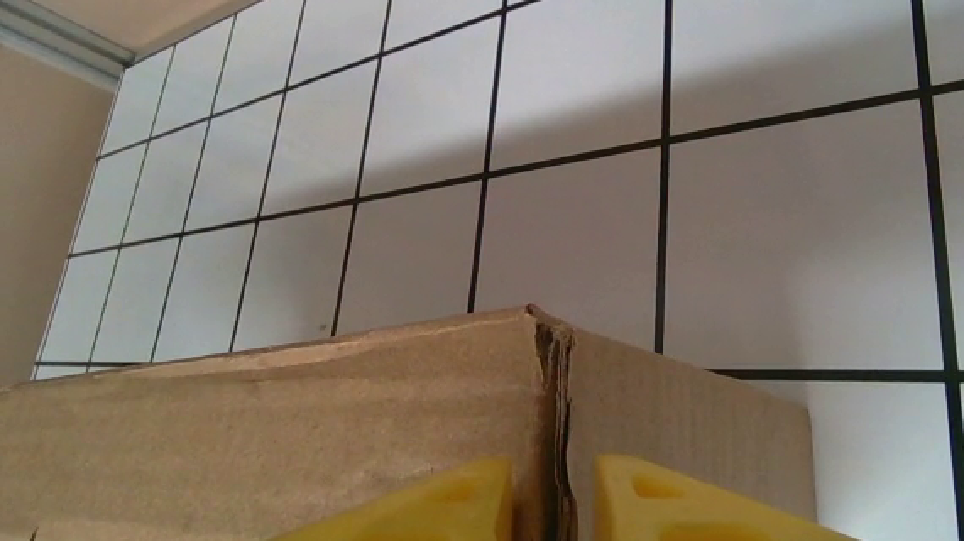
For alignment with the box at column 271, row 460, the direction of travel is left.
In the pointing direction, the distance still to close between the jaws and the box at column 271, row 460 is 3 cm.
